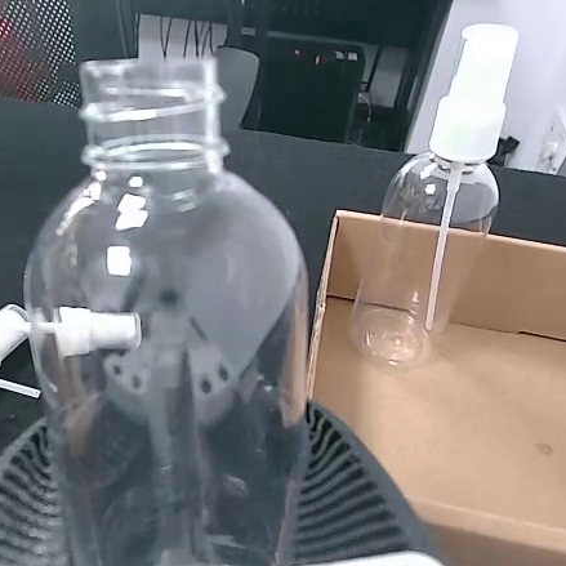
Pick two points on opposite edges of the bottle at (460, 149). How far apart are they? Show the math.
Actual size ~ 15.7 cm
Edge pixels: (380, 360), (508, 27)
Apparent size = sqrt((508 - 380)**2 + (360 - 27)**2) = 357 px
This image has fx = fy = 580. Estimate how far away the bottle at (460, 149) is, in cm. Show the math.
Depth = focal length * actual size / apparent size = 580 * 15.7 / 357 = 25.5 cm
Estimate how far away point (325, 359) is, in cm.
30.6
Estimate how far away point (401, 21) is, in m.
1.691
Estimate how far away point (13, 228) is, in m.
0.357
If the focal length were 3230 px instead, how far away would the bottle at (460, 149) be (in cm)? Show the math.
Depth = focal length * actual size / apparent size = 3230 * 15.7 / 357 = 142.0 cm
